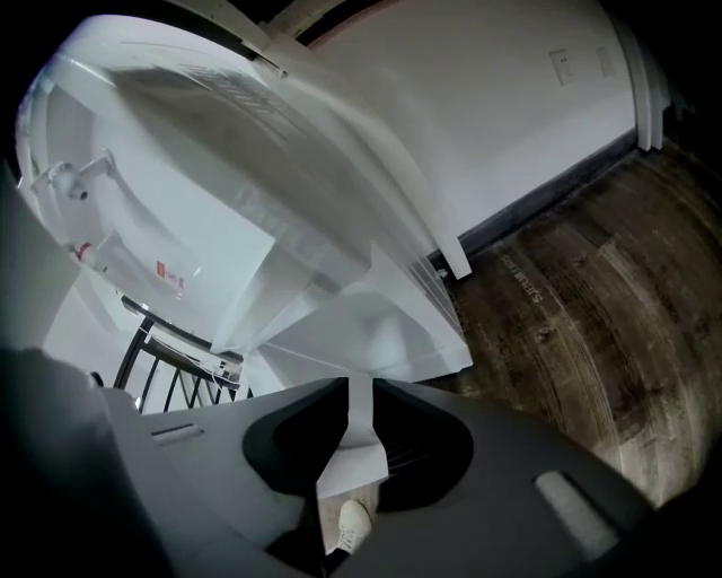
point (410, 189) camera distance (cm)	29.6
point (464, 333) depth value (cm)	40.2
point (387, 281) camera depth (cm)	17.0
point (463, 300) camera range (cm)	44.7
